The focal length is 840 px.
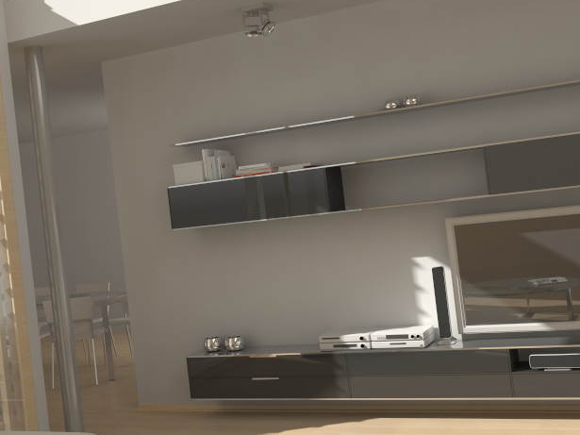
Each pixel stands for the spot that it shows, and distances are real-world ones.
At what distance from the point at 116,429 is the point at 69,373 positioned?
613 mm

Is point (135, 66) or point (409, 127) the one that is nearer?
point (409, 127)

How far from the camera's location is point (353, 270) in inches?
224

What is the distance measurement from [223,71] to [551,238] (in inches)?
98.9

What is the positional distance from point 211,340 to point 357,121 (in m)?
1.85

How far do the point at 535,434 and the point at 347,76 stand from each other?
251cm

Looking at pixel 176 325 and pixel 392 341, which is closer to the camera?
pixel 392 341

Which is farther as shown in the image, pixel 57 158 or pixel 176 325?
pixel 57 158

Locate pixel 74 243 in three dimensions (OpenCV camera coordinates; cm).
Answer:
(-292, 36, 1126)

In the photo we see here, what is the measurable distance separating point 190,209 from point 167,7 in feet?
4.87

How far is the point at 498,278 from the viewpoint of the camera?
17.1 feet

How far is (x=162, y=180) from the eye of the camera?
6.23 meters

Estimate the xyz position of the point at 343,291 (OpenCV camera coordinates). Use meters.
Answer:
(0.36, 0.50, 5.72)

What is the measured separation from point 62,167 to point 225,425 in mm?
6500

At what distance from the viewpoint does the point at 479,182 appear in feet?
17.5

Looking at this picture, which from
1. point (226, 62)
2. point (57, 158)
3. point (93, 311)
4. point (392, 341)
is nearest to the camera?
point (392, 341)

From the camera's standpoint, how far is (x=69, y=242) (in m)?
11.3

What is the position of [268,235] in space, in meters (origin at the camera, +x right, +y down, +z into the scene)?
(-0.15, 0.13, 5.92)

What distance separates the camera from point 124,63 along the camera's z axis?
6.31 m

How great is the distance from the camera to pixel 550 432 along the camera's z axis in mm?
4818

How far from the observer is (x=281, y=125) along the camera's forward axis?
19.1 feet

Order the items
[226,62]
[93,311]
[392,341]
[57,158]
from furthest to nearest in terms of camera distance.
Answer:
1. [57,158]
2. [93,311]
3. [226,62]
4. [392,341]

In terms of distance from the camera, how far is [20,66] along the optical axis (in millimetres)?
6171
